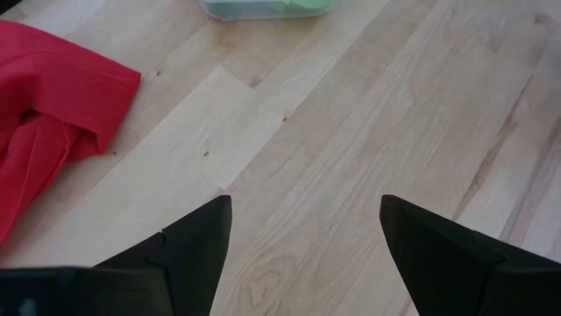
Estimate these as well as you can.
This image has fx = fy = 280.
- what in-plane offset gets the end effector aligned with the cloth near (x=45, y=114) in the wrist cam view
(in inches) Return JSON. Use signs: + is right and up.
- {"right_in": -8.1, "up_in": 0.5}
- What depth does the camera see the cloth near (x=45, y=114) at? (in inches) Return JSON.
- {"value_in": 9.1}
